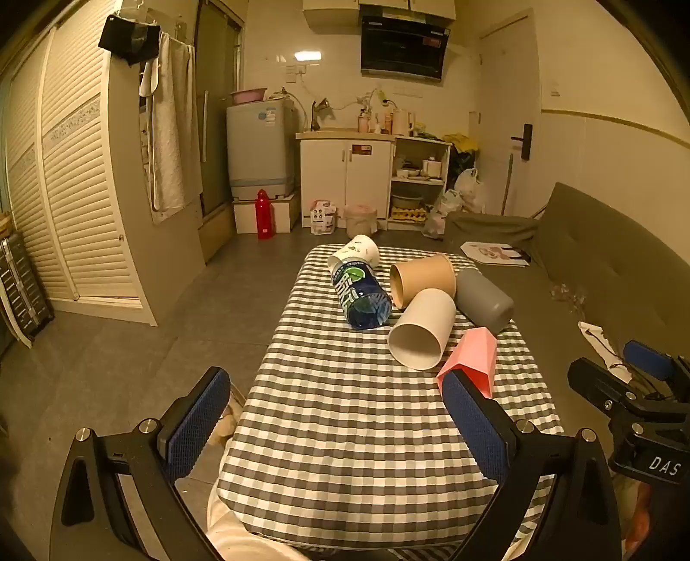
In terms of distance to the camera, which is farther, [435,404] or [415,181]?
[415,181]

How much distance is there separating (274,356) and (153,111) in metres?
1.273

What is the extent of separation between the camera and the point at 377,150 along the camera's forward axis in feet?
5.869

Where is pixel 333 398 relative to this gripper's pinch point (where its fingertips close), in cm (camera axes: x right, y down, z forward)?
(-0.2, 8.1, 15.1)

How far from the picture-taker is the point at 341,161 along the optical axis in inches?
72.76

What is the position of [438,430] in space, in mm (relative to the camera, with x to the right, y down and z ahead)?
(110, 144, 242)

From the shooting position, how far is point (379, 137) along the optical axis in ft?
5.670

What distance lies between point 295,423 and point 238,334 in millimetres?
919

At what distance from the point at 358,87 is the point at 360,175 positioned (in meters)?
0.903

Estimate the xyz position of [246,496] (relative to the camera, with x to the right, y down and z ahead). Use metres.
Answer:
(-0.080, 0.181, 0.180)

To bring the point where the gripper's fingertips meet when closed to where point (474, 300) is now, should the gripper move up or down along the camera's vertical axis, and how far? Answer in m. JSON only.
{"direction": "up", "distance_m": 0.028}

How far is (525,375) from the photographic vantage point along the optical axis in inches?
11.37

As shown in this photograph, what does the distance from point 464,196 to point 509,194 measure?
452 millimetres

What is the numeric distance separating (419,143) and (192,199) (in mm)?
1809

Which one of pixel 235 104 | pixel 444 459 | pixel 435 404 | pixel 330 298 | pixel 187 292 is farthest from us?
pixel 235 104

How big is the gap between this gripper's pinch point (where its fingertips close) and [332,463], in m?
0.150

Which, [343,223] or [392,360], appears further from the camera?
[343,223]

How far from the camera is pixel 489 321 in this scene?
34.4 centimetres

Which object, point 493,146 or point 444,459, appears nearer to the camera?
point 444,459

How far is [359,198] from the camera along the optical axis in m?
2.003

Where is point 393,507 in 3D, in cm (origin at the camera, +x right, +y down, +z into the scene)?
(5.1, 18.6, 17.4)

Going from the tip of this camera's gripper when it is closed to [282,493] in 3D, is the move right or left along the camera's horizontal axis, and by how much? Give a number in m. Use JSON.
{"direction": "left", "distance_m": 0.047}

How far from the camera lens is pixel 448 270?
382mm

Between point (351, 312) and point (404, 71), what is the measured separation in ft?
7.674

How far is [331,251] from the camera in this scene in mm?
602

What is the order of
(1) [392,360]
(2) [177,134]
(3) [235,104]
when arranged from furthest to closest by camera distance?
(3) [235,104] > (2) [177,134] > (1) [392,360]

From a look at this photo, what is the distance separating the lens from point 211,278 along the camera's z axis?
1.469 m
